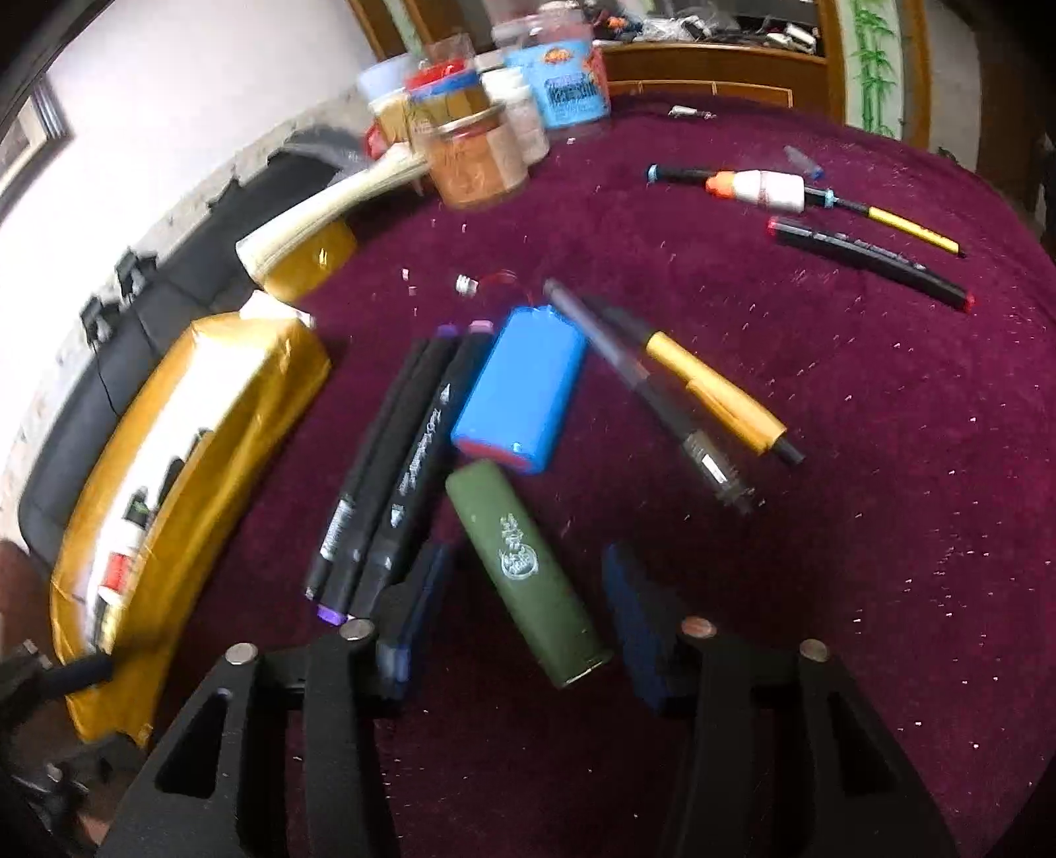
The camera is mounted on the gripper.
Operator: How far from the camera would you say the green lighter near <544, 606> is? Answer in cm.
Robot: Depth: 11.2 centimetres.
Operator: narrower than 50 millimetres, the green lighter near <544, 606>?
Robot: yes
